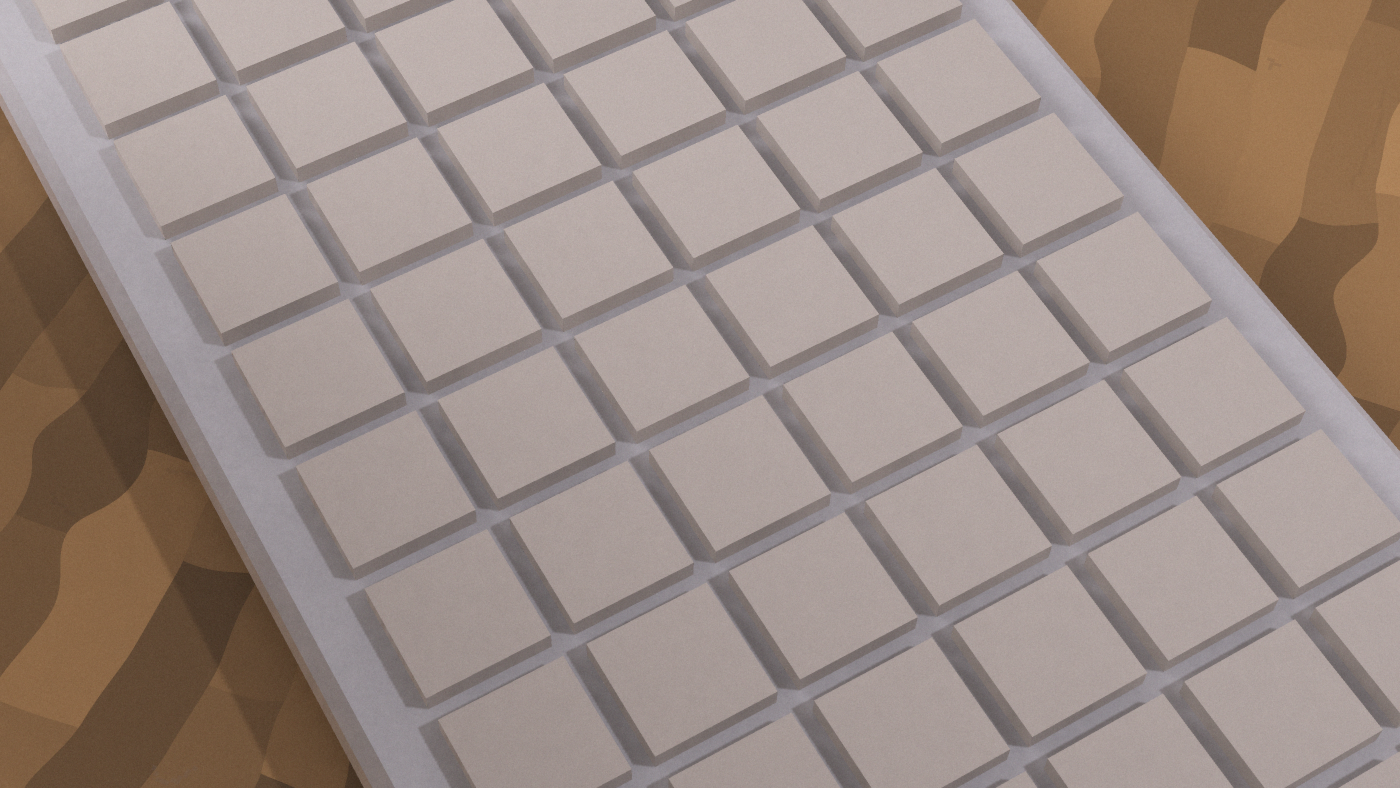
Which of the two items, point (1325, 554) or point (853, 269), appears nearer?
point (1325, 554)

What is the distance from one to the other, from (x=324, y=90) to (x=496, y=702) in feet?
0.305

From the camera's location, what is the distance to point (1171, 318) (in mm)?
285

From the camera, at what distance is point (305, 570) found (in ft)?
0.876

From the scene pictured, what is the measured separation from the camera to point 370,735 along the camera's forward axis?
0.839 ft

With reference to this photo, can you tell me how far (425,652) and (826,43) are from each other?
0.341 feet

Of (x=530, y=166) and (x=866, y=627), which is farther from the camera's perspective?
(x=530, y=166)

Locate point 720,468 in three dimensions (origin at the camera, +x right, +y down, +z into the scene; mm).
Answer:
(2, 9, 272)

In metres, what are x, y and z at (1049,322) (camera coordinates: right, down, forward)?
(0.044, -0.009, 0.284)

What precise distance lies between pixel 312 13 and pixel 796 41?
0.218 ft

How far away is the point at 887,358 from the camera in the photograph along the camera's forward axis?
28.1 cm

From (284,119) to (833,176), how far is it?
73 mm

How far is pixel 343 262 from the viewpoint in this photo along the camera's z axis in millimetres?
291

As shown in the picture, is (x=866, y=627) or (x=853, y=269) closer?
(x=866, y=627)

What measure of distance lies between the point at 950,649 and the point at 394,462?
7.0 cm

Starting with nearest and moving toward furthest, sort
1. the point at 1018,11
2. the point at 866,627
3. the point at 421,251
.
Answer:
the point at 866,627 < the point at 421,251 < the point at 1018,11

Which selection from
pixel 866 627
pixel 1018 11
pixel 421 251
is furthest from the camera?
pixel 1018 11

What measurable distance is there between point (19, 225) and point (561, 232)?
0.078m

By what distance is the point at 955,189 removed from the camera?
11.76 inches

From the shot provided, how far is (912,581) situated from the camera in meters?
0.267

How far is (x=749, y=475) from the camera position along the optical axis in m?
0.271

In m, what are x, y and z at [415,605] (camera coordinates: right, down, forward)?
(-0.033, 0.024, 0.261)

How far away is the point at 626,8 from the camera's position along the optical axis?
0.311 metres
